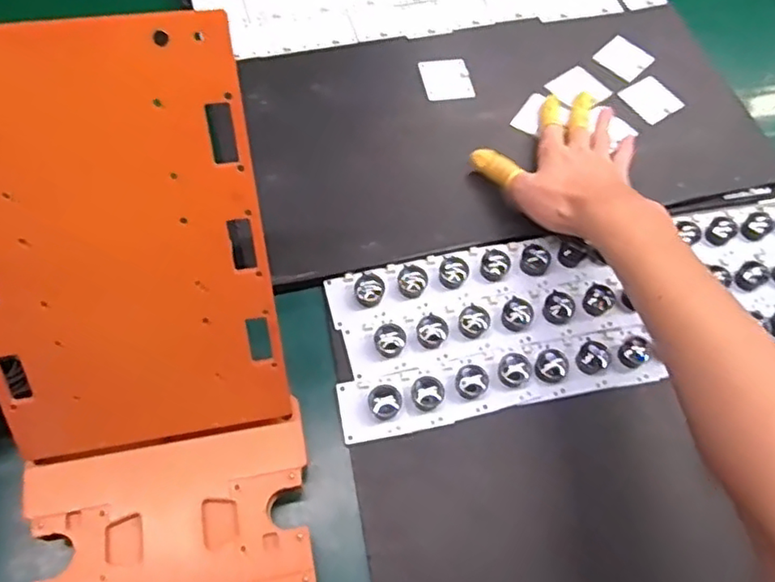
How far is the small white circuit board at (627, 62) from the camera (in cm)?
59.9
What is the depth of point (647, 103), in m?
0.578
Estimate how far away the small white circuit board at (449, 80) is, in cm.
56.9
